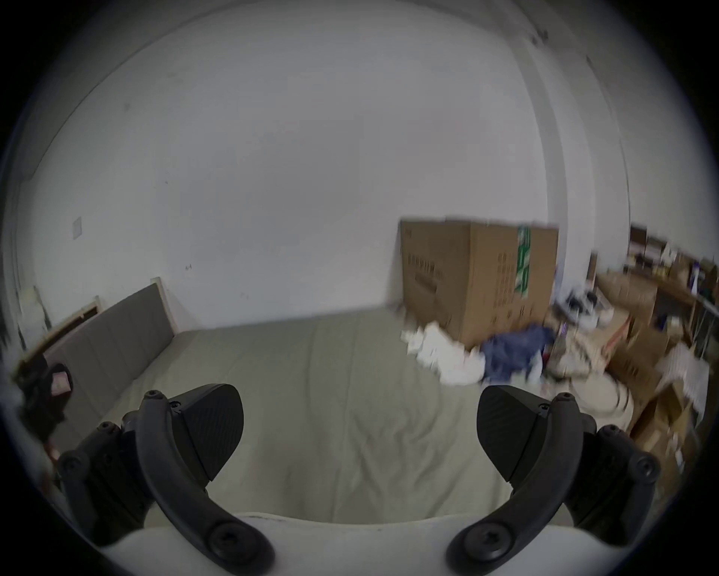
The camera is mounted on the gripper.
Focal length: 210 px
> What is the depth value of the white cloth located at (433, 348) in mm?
around 733 mm
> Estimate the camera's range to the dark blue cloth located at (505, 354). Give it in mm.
around 612 mm
